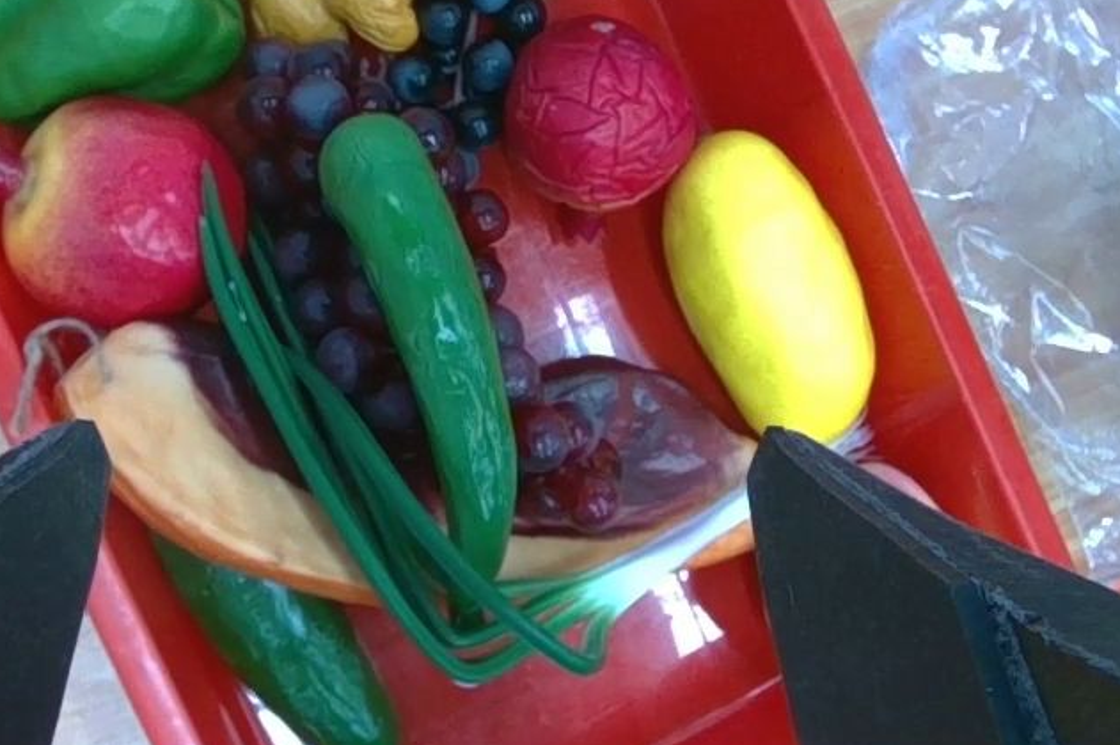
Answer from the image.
**What's the biggest dimension of the lemon @ x=751, y=242? Roughly is fine.**
~11 cm

**Quick check: width of the lemon @ x=751, y=242? Roughly is fine.**
~6 cm

